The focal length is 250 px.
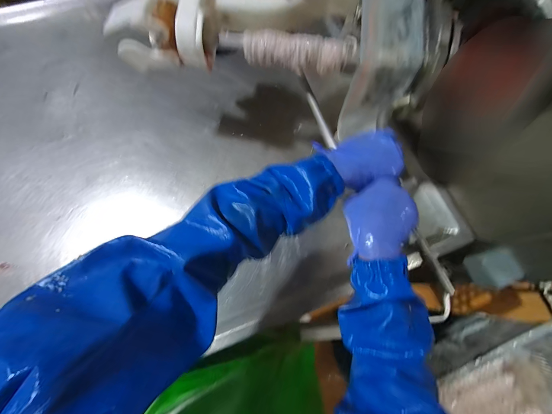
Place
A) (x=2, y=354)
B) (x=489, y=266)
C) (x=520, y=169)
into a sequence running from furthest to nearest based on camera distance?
(x=489, y=266) > (x=520, y=169) > (x=2, y=354)

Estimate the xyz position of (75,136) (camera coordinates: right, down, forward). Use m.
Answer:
(-0.541, -0.191, 0.675)

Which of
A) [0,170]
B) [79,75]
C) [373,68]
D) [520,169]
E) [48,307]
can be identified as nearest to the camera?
[48,307]

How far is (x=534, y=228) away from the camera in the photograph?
0.47 meters

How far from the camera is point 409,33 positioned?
0.37m

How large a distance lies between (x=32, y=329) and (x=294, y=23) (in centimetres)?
55.2

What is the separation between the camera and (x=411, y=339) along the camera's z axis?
10.34 inches

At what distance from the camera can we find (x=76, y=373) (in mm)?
151

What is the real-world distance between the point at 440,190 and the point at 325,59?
44.7cm

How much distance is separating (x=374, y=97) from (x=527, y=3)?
232 mm

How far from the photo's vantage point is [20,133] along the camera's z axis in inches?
26.99

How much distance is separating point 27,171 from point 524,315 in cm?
223.4

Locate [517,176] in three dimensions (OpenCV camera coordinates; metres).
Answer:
(0.450, -0.058, 0.468)

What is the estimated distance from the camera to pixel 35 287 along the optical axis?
8.16 inches

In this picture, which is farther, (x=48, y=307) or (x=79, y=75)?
(x=79, y=75)

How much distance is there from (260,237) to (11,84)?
0.94 m

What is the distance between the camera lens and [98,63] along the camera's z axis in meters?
0.73

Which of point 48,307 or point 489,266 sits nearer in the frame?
point 48,307

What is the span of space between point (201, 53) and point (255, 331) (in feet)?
1.76

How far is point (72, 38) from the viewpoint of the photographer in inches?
29.66

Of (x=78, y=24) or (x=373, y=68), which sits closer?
(x=373, y=68)

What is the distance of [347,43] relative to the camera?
41.5 centimetres

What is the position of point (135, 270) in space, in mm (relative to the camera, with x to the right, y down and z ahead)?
(-127, 57, 227)
